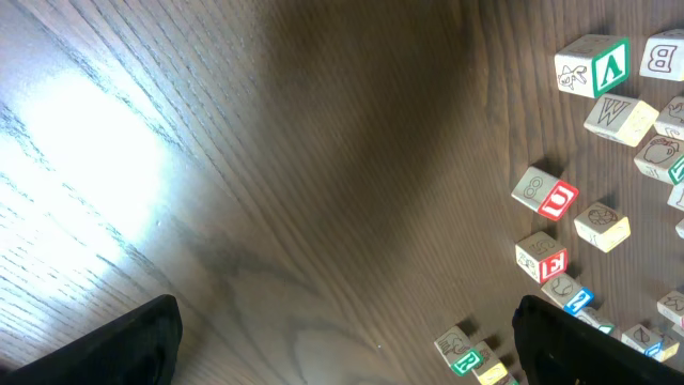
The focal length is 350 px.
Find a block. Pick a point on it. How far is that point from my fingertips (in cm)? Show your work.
Where the fingertips would meet: pixel (340, 316), depth ~ 9.5 cm
Block: pixel (592, 62), depth ~ 22.7 cm
Ahead = object depth - fingertip depth = 22.7 - 9.5 = 13.2 cm
Right of the fingertips ~ 16.5 cm
Down from the fingertips ~ -12.0 cm
Straight-line distance = sqrt(ahead**2 + right**2 + down**2) = sqrt(13.2**2 + 16.5**2 + (-12.0)**2) = 24.3 cm
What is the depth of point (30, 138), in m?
0.179
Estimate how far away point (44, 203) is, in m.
0.195
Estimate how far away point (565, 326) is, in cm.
7.4
